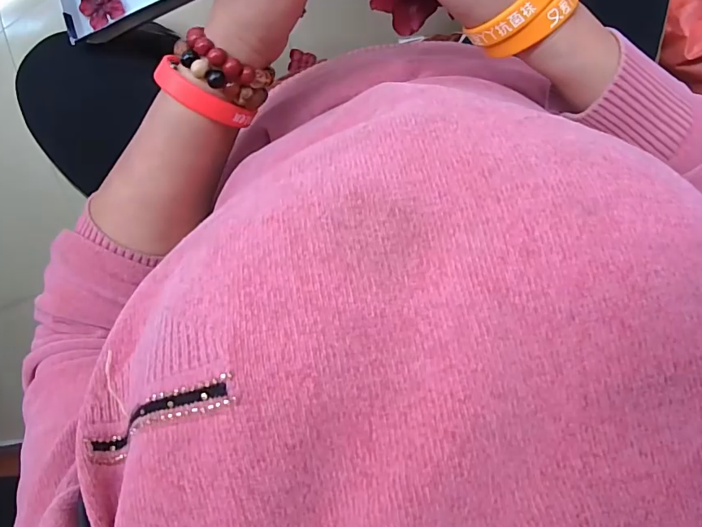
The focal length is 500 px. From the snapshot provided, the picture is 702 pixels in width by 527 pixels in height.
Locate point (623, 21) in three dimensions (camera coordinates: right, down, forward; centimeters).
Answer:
(25.8, -22.7, 38.1)

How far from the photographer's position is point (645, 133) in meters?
0.233

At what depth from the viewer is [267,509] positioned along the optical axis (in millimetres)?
120

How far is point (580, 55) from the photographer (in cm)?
22.0

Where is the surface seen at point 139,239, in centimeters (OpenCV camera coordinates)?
(-12.1, -1.2, 26.6)

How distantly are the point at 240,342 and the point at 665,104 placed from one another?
0.809ft

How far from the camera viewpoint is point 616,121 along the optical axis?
23.5 cm

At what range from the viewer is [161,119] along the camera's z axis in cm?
25.5

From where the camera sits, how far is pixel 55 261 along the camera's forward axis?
27.0 cm

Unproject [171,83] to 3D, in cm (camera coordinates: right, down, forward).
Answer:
(-10.0, -9.6, 24.8)

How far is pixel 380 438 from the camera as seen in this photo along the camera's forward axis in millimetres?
134

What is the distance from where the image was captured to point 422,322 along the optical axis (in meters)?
0.145

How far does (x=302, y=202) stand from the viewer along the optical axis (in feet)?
0.532

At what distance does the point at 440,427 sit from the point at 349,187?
0.265ft
